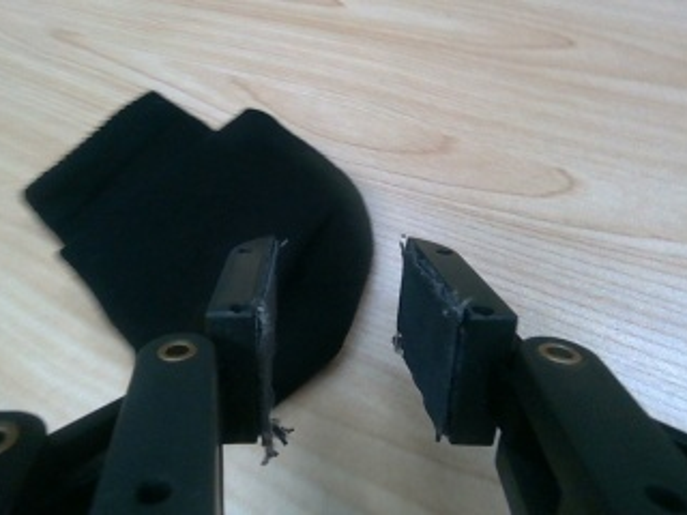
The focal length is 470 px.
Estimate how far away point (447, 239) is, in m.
0.15
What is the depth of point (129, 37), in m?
0.23
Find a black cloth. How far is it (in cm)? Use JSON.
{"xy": [168, 189], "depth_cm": 18.0}
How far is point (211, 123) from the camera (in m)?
0.20
